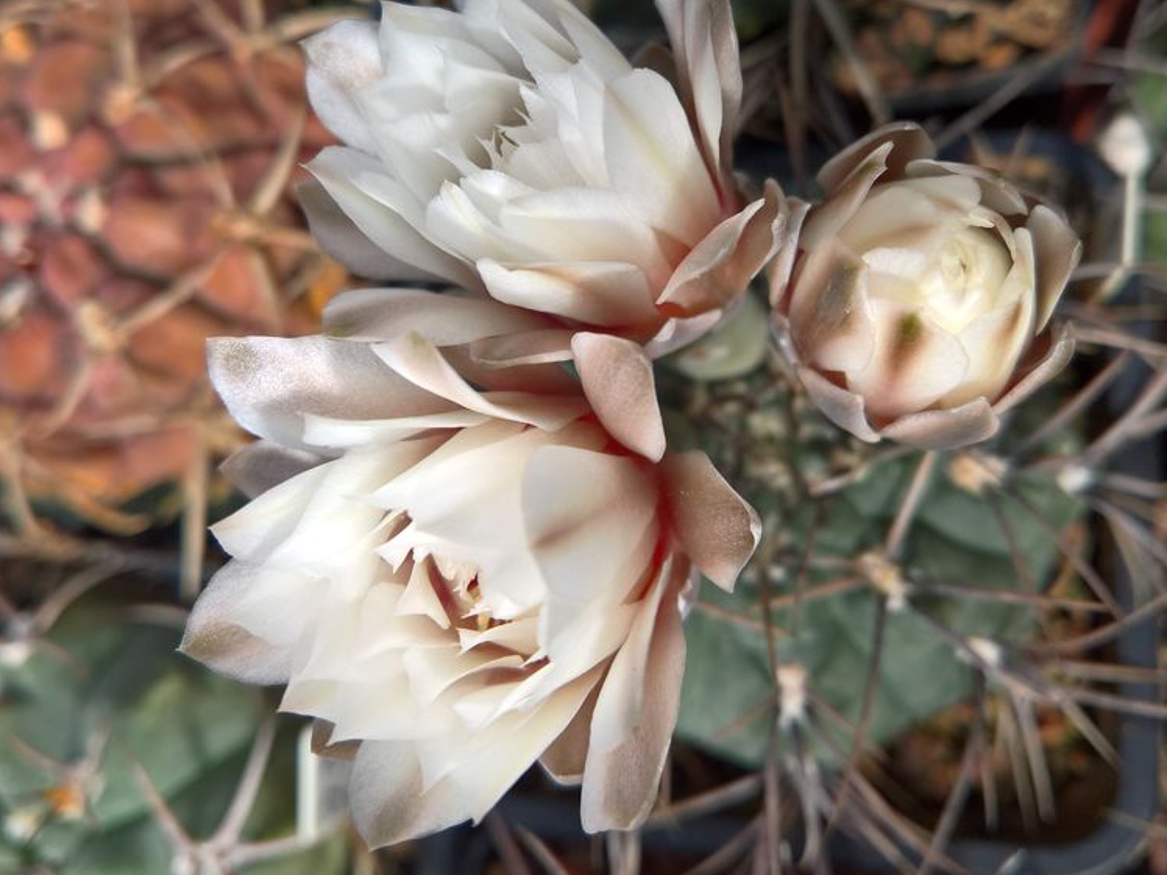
i need the depth for the flower petal at [634, 716]
Use inches. Number only.
5.3
Work out whether the spot at pixel [915, 24] or the spot at pixel [1011, 501] is the more distant one.
spot at pixel [915, 24]
Depth of the brown cactus plant at [89, 225] from the viewer? Use inches. Number only.
8.4
Give me the range from the camera to the spot at pixel [612, 356]. Use inches. Number only.
5.4
the camera and the spot at pixel [847, 265] less than 3 inches apart? Answer yes or no.
no
If you stretched a string from the flower petal at [634, 716] straight to the brown cactus plant at [89, 225], how long would it be? Use inches. Number only.
4.6
